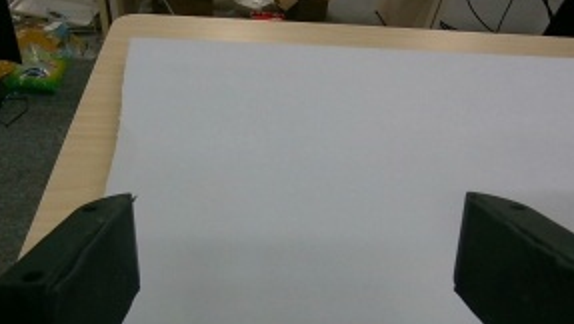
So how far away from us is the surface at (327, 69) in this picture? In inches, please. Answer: Approx. 13 inches.
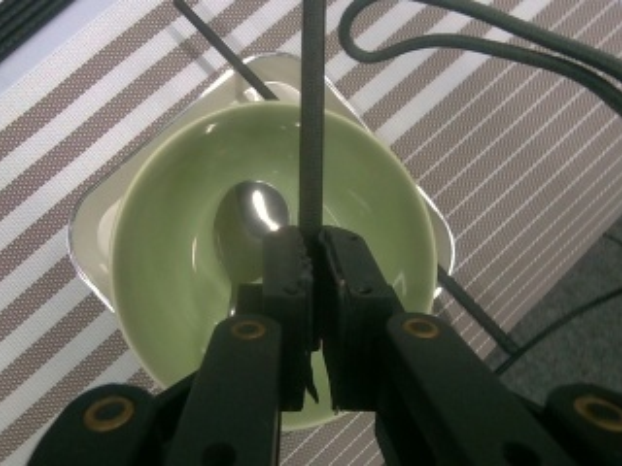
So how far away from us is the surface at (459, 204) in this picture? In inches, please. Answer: Approx. 10 inches.
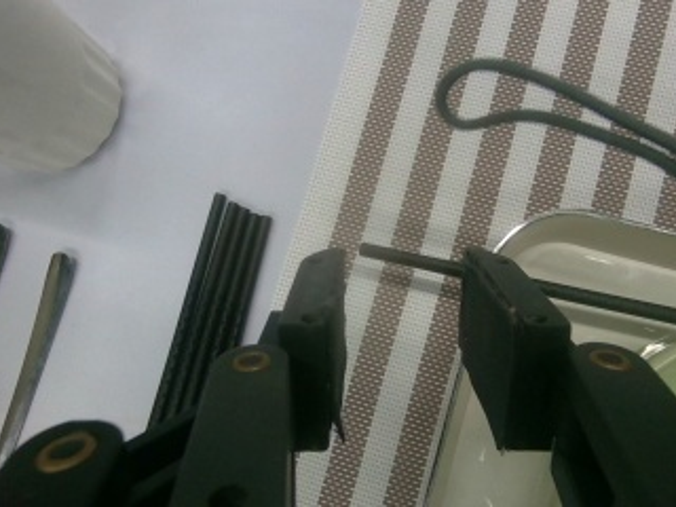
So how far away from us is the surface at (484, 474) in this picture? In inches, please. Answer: Approx. 6 inches.
